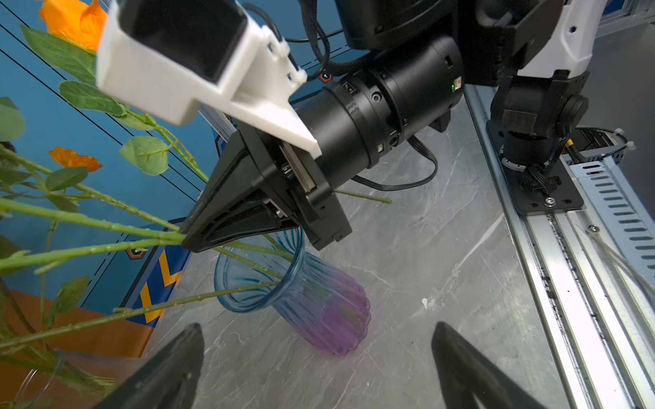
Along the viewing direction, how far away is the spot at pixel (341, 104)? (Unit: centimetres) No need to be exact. 14
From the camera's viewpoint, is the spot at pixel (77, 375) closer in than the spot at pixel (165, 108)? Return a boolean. false
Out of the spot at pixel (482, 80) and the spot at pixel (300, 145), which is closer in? spot at pixel (300, 145)
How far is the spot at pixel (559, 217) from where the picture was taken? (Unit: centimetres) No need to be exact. 34
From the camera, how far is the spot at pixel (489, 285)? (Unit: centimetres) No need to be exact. 32
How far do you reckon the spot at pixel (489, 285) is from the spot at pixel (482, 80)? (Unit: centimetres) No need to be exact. 26
